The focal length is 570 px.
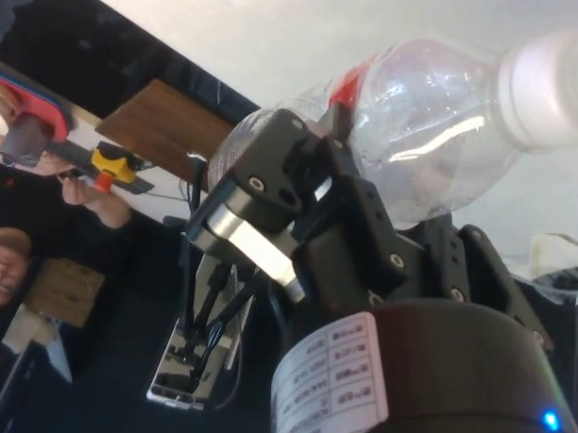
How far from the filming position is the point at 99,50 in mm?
1028

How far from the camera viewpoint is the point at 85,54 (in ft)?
3.483

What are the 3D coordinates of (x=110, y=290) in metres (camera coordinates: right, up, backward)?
(-1.088, -0.451, -3.528)

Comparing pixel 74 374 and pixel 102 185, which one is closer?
pixel 102 185

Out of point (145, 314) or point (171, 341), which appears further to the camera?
point (145, 314)

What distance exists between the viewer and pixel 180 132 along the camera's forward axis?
103.6cm

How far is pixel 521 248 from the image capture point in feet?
2.799

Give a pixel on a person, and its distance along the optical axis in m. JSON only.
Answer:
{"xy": [17, 258], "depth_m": 1.824}

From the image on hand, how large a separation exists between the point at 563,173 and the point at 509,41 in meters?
0.213

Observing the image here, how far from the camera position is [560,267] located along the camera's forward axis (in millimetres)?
821

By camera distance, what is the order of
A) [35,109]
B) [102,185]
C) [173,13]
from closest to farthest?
[173,13], [35,109], [102,185]

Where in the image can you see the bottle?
[433,147]

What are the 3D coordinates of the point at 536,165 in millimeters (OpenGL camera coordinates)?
(270, 55, -629)

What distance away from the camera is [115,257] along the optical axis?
11.422ft

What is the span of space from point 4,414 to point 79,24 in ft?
11.308

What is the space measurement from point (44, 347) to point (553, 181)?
140.63 inches

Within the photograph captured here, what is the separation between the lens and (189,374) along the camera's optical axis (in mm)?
1110

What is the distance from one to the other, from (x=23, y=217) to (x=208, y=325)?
1.042 meters

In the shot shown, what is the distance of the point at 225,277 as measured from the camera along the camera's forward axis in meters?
1.233
